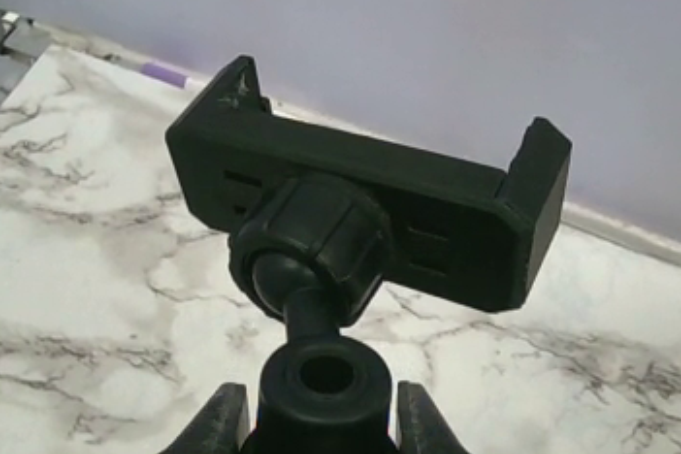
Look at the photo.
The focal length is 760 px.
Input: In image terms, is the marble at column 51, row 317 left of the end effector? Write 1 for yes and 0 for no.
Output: 1
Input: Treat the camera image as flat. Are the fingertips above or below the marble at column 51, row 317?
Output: Below.
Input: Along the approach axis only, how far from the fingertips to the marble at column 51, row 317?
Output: Roughly 162 millimeters.
